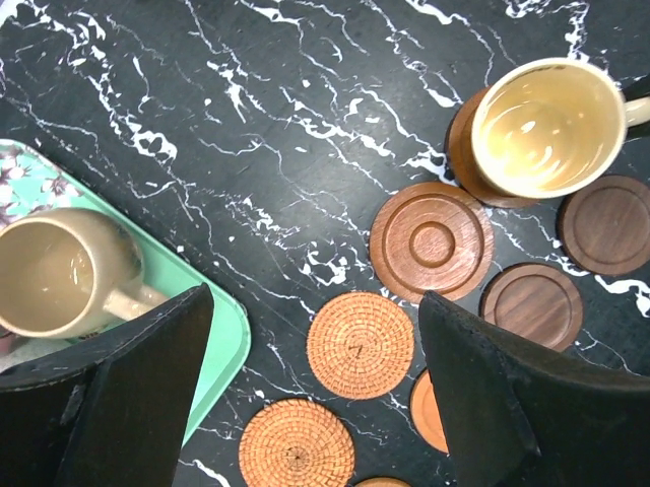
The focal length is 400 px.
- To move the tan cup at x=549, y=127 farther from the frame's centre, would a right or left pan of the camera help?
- Left.
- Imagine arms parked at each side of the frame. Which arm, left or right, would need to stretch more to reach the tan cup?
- Left.
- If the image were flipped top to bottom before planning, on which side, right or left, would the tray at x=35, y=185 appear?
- Left.
